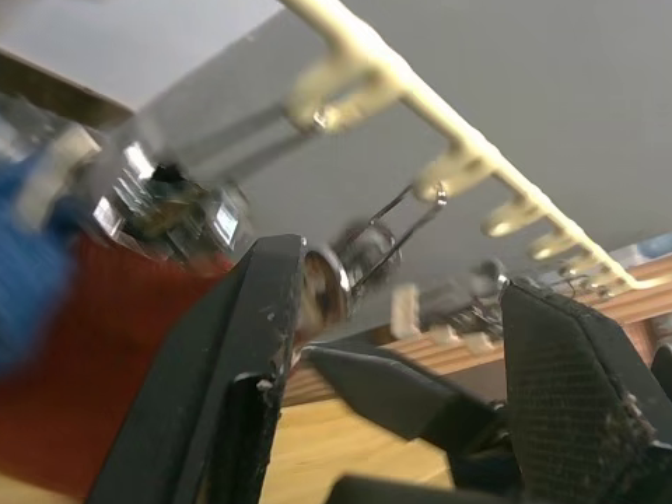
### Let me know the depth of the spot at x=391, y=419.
That's 17.7 cm.

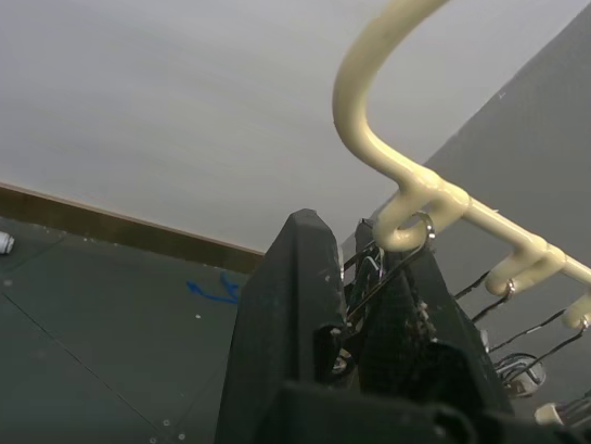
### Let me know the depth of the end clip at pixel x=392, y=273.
That's 7.6 cm.

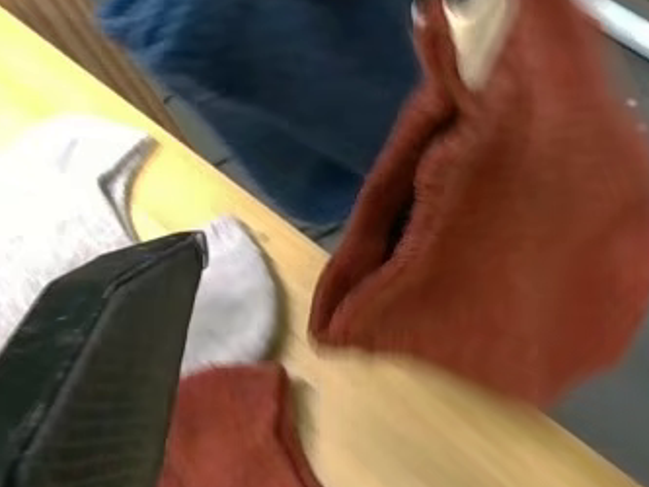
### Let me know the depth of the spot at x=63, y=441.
That's 7.0 cm.

